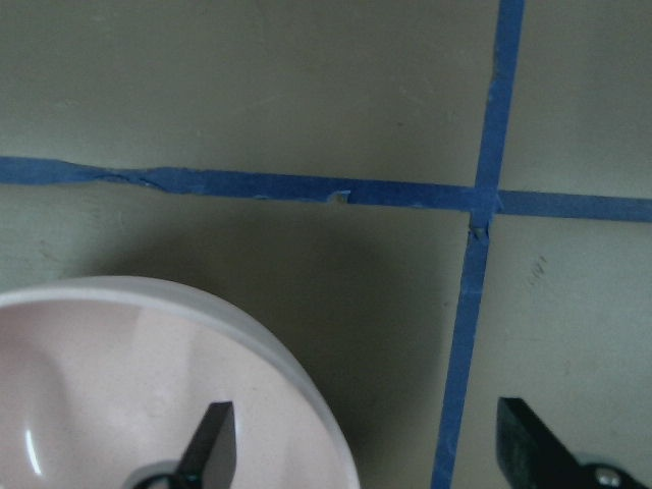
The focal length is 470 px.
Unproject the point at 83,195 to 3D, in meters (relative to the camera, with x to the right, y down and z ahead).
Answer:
(-0.092, -0.017, 0.174)

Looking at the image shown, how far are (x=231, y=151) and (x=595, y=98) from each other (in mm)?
143

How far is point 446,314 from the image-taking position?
7.82 inches

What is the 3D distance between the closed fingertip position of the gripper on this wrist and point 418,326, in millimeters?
52

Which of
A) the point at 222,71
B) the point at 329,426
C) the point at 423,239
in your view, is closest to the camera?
the point at 329,426

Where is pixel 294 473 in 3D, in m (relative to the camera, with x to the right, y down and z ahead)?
(-0.014, 0.090, 0.183)

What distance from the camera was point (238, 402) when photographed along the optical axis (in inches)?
7.48

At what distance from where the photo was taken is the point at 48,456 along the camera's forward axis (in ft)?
0.606

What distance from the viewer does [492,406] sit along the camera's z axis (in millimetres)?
211

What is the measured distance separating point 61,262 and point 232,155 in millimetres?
77

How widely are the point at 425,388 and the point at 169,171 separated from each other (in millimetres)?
139

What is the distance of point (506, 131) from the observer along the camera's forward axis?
184 millimetres

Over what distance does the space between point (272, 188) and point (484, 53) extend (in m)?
0.094

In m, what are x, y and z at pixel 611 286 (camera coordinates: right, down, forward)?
(0.121, 0.020, 0.203)

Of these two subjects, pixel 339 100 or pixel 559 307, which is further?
pixel 559 307

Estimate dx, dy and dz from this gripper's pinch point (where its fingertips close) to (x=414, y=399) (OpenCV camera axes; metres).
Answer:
(0.025, 0.009, 0.047)

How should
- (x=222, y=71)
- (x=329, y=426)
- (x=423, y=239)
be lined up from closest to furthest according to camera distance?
(x=329, y=426), (x=222, y=71), (x=423, y=239)

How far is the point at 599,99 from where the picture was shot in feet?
0.605

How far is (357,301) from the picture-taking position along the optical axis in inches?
7.61

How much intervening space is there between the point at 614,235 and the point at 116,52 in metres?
0.207

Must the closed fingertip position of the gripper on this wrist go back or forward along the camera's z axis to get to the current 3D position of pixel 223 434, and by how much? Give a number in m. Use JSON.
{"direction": "back", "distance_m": 0.028}

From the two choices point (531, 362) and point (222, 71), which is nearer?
point (222, 71)

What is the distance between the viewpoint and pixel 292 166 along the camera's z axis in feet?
0.586

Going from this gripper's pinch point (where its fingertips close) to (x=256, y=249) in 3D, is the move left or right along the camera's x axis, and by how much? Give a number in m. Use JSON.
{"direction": "left", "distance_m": 0.040}

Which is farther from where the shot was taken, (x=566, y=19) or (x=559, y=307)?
(x=559, y=307)

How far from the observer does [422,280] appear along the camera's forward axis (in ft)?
0.637

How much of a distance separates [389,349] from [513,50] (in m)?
0.128
